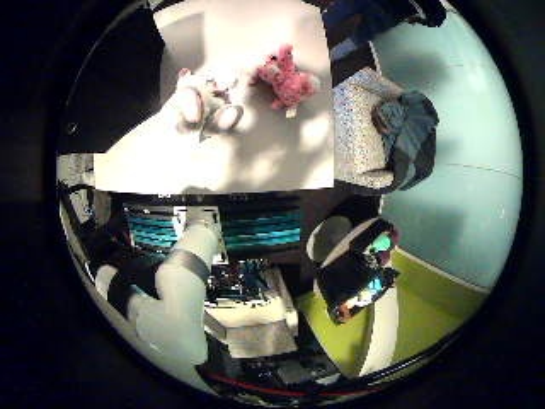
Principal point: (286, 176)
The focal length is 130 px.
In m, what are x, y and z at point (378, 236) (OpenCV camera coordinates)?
(0.623, 0.424, 0.714)

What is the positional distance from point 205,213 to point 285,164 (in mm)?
242

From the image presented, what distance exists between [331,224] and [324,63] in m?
1.363

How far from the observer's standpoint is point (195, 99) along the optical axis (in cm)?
14.3

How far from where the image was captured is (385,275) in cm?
56.6

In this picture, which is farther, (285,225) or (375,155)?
(375,155)

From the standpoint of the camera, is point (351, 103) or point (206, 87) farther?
point (351, 103)

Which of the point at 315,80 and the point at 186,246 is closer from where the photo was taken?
the point at 186,246

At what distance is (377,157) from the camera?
33.56 inches

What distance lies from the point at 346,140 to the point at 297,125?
0.688m

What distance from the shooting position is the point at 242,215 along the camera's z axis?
1.068 ft

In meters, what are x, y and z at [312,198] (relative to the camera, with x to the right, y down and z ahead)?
(0.230, 0.231, 1.218)

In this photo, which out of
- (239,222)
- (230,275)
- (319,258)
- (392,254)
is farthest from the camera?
(319,258)

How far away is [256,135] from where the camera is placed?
0.911ft

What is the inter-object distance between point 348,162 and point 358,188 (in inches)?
11.64

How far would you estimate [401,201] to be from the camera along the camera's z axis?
1.299m

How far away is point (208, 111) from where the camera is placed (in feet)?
0.672

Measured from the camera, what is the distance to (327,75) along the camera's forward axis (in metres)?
0.320

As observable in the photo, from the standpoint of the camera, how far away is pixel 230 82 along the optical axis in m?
0.232

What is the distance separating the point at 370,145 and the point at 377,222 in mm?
599

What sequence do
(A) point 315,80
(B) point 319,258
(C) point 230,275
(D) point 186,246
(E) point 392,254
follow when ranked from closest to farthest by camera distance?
(D) point 186,246, (A) point 315,80, (C) point 230,275, (E) point 392,254, (B) point 319,258

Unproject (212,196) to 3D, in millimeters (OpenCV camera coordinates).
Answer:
(-210, 61, 315)

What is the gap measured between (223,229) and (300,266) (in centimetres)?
137.1
